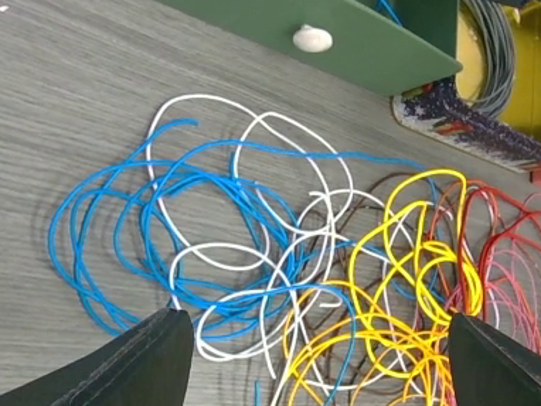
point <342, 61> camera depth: 34.3cm
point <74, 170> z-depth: 26.8cm
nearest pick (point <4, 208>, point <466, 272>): point <4, 208>
